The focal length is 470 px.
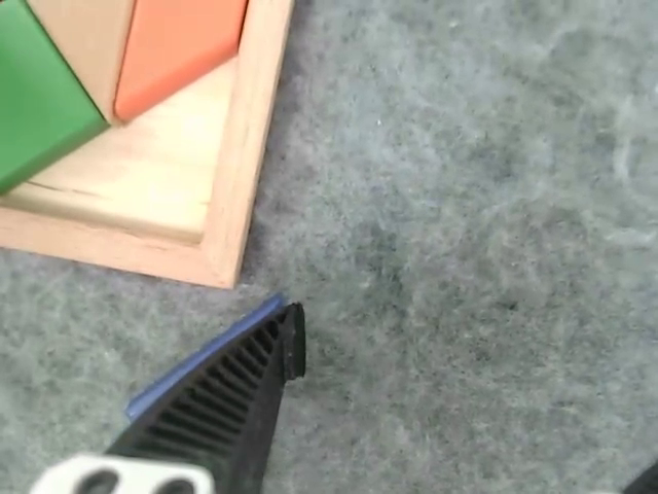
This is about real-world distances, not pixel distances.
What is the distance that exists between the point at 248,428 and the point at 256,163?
0.07 m

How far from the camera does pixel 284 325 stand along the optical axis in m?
0.12

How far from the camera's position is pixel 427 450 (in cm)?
13.8

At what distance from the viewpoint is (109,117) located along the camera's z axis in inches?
4.65

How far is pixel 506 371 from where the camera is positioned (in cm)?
14.0

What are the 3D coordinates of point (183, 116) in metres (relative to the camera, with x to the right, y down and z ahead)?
(-0.038, -0.033, 0.125)

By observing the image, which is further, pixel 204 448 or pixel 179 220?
pixel 179 220

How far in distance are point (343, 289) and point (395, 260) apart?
1.7 cm

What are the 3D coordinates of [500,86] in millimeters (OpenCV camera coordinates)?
(51, -45, 136)

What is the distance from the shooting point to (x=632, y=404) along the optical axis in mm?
144

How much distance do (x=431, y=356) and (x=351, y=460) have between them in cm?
3.8

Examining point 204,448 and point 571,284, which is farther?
point 571,284

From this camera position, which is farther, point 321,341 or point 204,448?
point 321,341

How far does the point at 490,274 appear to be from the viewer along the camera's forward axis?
0.453 feet

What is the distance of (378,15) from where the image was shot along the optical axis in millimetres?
132

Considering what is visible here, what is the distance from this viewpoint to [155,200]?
0.412 ft

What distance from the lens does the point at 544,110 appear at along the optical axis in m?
0.14

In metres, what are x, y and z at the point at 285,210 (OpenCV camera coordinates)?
(-0.011, -0.009, 0.132)

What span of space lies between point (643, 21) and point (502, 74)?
46mm

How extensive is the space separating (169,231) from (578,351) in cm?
12.4

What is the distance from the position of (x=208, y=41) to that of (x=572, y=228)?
11.5cm
